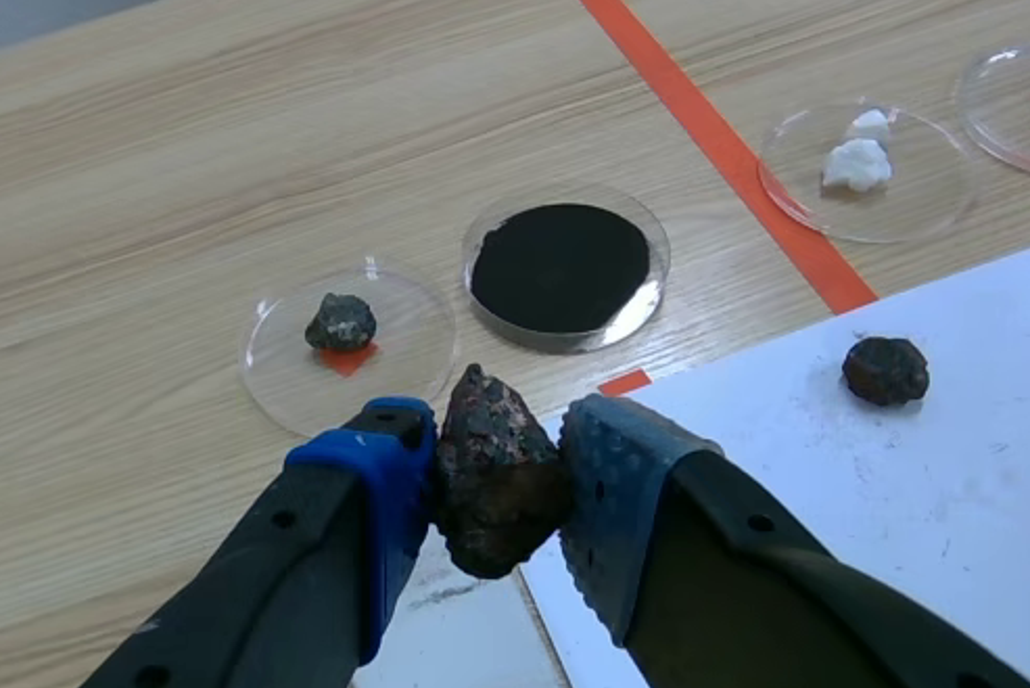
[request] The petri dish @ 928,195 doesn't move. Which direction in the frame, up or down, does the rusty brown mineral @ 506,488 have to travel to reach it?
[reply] up
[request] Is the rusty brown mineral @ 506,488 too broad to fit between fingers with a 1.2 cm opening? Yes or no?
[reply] Yes.
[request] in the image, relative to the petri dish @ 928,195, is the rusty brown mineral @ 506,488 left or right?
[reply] left
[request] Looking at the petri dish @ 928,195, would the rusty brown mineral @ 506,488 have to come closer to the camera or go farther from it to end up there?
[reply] farther
